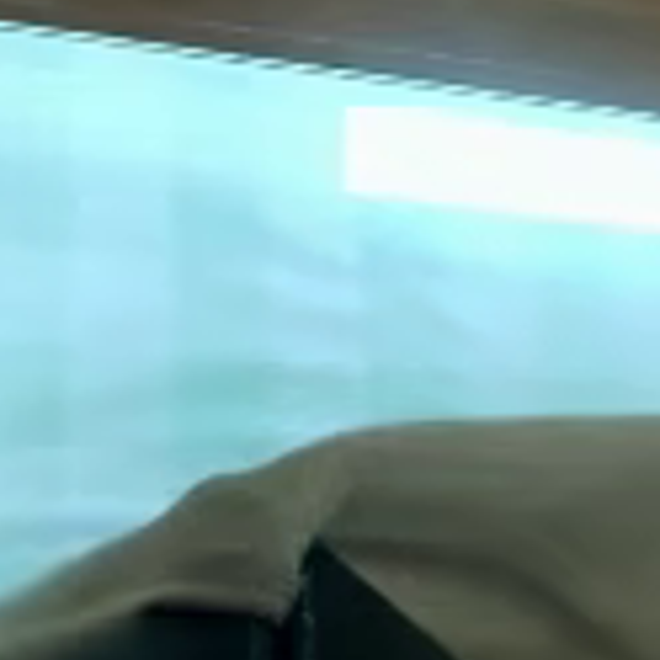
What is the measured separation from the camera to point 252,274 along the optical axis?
19.40 inches

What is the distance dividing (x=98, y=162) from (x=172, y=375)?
0.305 feet

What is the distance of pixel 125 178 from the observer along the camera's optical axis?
494 millimetres

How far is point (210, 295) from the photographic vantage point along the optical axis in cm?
48.2

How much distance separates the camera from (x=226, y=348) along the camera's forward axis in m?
0.474

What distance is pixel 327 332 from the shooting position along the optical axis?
1.615 feet

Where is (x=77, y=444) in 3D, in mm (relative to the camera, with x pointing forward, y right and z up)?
(437, -87, -39)

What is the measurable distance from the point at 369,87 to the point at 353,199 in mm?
61

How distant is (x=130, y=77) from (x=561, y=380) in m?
0.215

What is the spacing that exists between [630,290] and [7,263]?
270 millimetres

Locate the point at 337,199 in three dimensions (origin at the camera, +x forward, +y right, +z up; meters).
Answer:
(0.523, 0.003, 0.053)

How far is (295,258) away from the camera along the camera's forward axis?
50.3cm

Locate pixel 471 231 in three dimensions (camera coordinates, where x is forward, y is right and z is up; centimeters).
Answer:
(54.2, 5.9, 4.1)

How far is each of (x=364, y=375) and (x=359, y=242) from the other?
0.195 feet

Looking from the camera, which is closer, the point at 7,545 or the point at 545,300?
the point at 7,545

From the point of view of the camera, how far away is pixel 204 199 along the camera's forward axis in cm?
50.2

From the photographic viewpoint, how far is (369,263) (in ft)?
1.687

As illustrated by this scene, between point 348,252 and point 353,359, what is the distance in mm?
47

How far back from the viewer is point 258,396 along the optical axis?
469 mm

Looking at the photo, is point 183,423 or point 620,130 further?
point 620,130

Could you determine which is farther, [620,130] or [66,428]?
[620,130]
